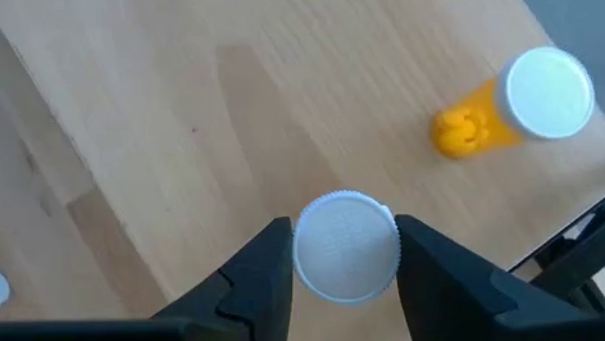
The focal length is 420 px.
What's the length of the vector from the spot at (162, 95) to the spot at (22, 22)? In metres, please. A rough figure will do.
~0.06 m
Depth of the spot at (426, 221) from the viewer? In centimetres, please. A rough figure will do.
~17 cm
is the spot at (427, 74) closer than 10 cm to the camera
no
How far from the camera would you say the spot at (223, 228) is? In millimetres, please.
~164 mm
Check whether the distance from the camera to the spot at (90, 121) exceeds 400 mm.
no
